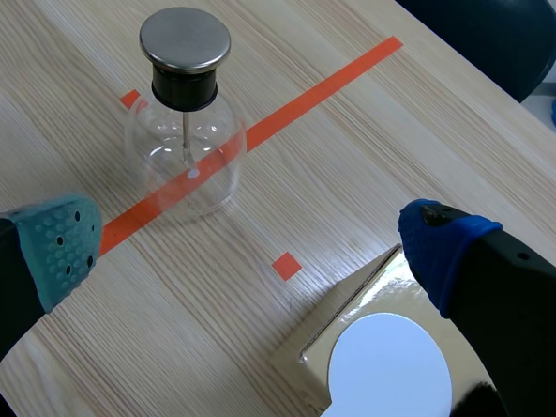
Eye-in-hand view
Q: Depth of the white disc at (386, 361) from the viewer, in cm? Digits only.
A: 19.8
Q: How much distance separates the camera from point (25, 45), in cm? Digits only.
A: 35.9
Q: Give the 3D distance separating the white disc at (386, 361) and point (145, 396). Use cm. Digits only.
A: 17.1
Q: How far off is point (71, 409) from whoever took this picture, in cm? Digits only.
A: 24.9
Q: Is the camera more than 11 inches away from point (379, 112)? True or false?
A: true
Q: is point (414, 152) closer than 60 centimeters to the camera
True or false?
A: true
